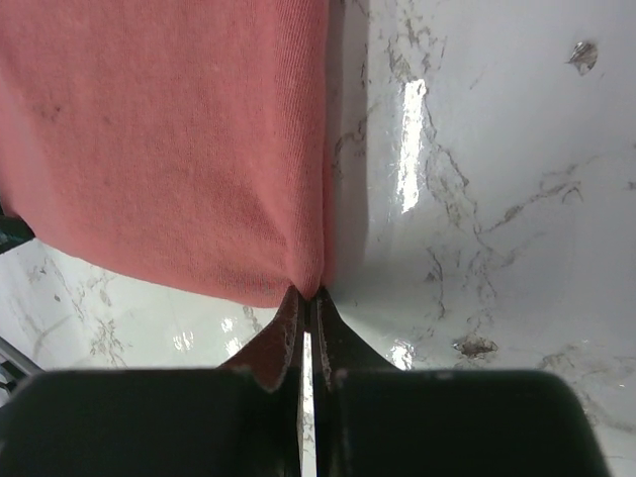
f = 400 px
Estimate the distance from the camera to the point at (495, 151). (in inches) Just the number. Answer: 3.9
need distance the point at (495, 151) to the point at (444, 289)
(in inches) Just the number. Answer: 1.8
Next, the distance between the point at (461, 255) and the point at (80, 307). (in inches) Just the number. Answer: 11.9
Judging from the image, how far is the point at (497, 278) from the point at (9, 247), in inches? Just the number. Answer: 10.6
